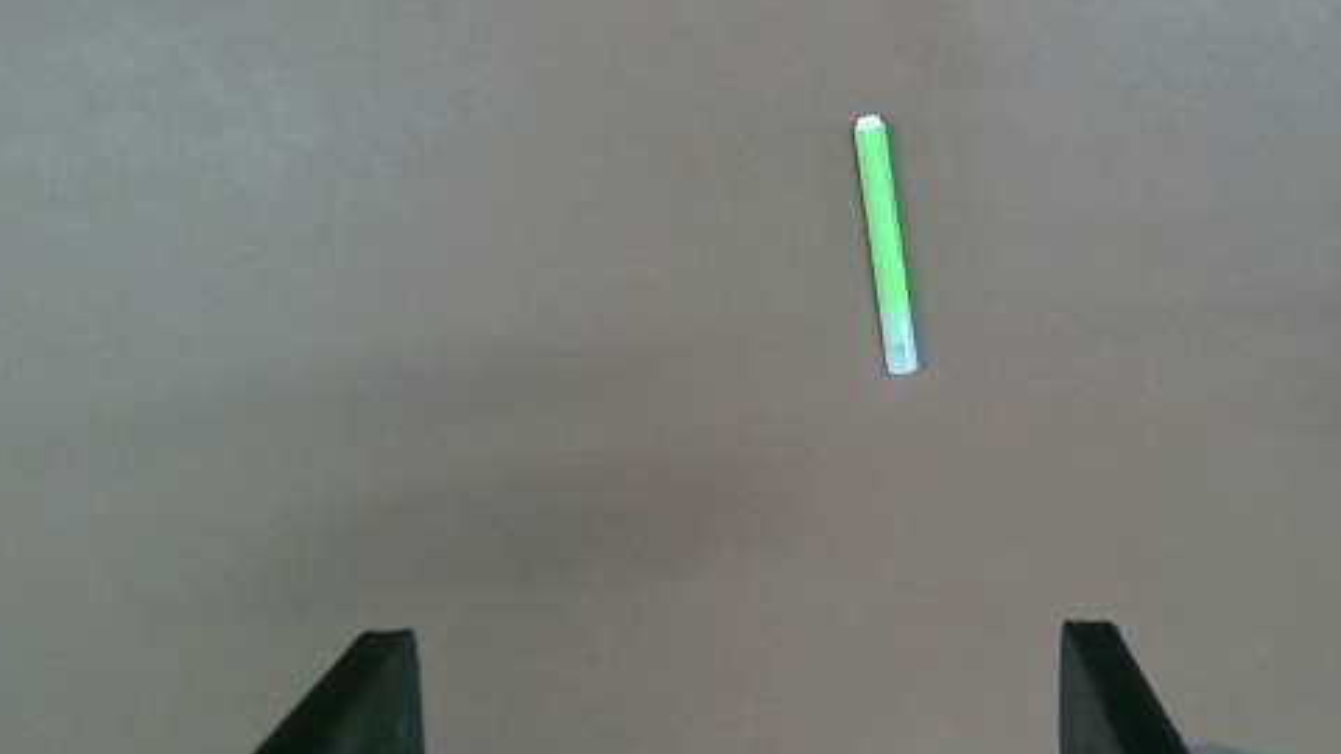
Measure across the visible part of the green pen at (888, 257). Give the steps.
True size ≈ 13.5 cm
Opposite edges: (868, 114), (905, 374)
Apparent size = √((905 - 868)² + (374 - 114)²) = 263 px
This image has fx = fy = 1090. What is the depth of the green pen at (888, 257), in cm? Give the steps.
Depth = focal length · true size / apparent size = 1090 · 13.5 / 263 = 56.0 cm
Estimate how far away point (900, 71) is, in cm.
55.0
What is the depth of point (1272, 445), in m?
0.56
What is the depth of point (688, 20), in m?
0.55
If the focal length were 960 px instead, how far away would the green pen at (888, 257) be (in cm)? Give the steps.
Depth = focal length · true size / apparent size = 960 · 13.5 / 263 = 49.3 cm
